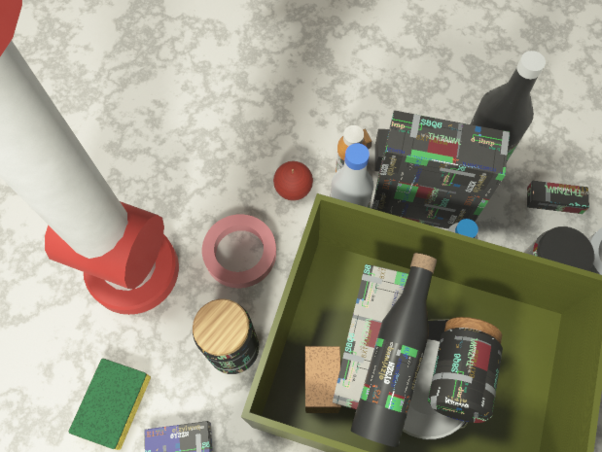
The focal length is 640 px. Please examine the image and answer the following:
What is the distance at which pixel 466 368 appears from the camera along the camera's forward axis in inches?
30.74

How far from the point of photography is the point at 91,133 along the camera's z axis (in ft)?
3.555

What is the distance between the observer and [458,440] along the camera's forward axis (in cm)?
89.5

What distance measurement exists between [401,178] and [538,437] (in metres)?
0.413

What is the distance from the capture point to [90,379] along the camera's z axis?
0.935 m

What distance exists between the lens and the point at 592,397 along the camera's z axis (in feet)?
2.485

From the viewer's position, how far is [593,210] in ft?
3.358

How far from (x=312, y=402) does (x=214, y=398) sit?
0.168 metres

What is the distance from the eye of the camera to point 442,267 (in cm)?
93.8

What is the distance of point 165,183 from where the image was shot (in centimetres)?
104.8

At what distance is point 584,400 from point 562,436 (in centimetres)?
7.0

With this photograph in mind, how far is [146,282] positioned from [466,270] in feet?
1.539

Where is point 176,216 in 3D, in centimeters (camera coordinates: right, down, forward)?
(-19.9, -1.6, 102.7)

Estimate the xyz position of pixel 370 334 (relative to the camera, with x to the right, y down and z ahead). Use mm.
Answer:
(90, 142, 832)

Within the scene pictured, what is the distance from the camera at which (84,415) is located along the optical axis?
885mm

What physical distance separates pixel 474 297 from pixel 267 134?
43.0 cm

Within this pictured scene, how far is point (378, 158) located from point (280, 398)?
0.395 meters

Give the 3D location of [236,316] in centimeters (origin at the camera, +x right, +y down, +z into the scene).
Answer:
(-8.1, 11.4, 81.0)
